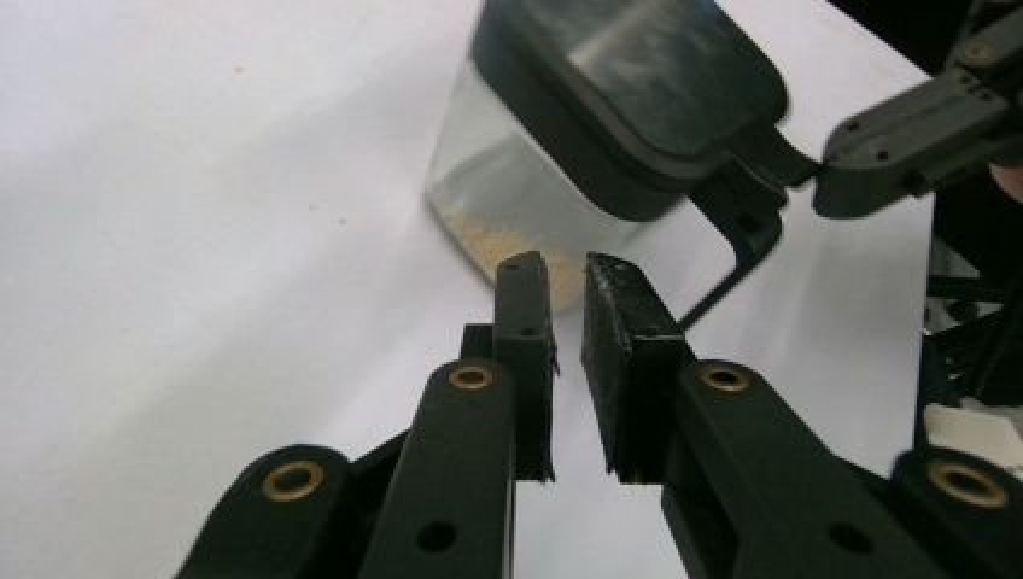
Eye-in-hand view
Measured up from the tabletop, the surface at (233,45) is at 0.0 centimetres.
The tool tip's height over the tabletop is 7.0 centimetres.
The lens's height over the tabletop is 16.2 centimetres.
